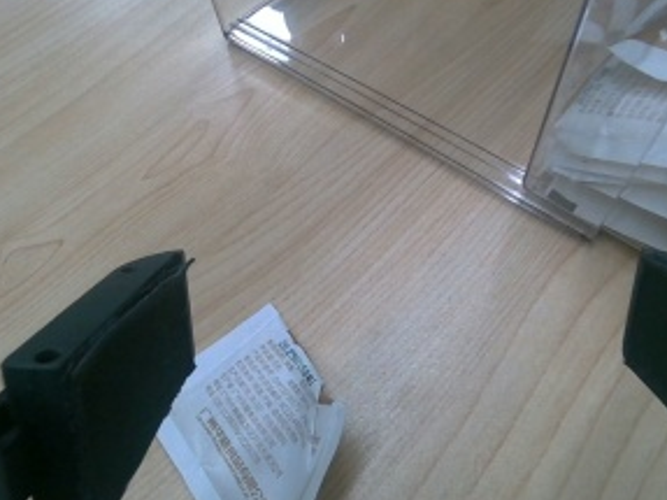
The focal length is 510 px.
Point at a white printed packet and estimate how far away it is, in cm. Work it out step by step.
Location: (249, 433)
Endpoints: (187, 482), (322, 387)
Apparent size = √((322 - 187)² + (482 - 387)²) = 165 px
True size ≈ 4.6 cm
Depth = focal length × true size / apparent size = 510 × 4.6 / 165 = 14.2 cm
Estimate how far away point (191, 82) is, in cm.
22.8
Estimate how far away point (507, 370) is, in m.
0.152
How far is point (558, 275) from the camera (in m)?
0.167
